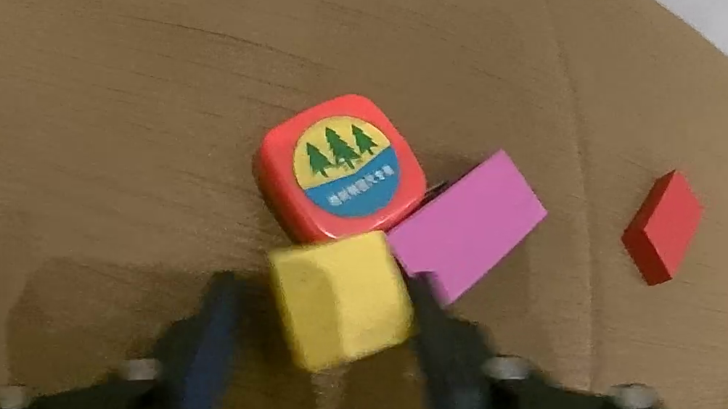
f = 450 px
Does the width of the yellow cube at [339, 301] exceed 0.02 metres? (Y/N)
Y
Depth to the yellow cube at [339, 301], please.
About 4.5 inches from the camera.
